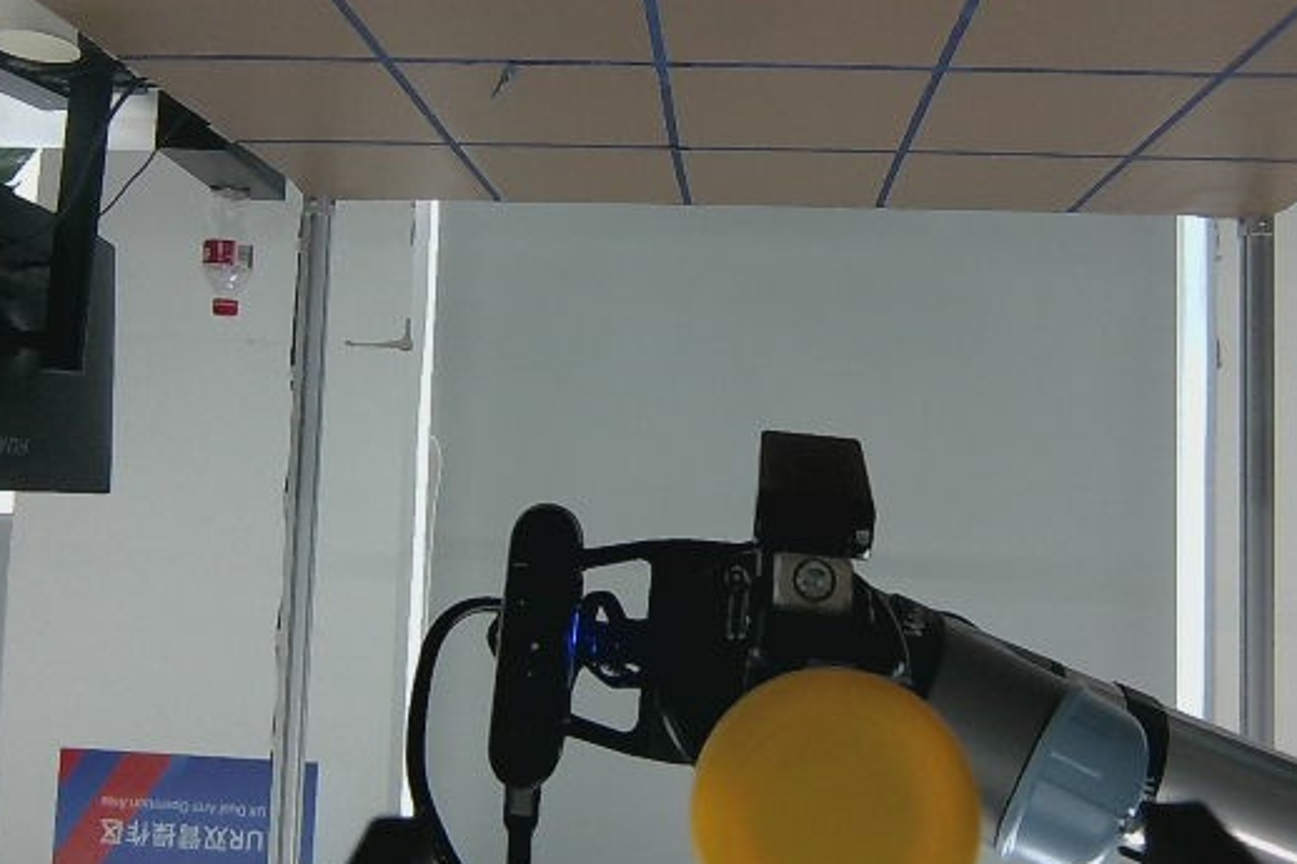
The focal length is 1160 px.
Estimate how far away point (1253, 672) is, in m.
1.422
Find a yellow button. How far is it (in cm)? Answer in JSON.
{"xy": [832, 792], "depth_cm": 17.1}
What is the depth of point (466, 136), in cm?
121.8
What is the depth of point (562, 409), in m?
2.478
